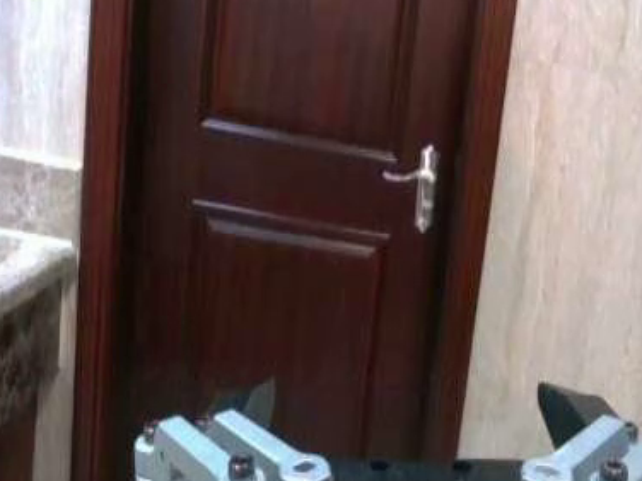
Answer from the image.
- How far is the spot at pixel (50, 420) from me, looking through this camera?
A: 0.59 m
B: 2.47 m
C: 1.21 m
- C
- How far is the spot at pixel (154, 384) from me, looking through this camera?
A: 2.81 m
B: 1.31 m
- B
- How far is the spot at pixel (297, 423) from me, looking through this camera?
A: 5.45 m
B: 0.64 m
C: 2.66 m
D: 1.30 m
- D
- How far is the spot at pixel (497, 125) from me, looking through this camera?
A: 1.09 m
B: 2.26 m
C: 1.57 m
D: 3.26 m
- A
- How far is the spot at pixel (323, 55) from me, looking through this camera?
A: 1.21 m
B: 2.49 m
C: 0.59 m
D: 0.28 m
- A
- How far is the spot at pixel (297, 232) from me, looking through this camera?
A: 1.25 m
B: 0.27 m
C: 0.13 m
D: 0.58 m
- A
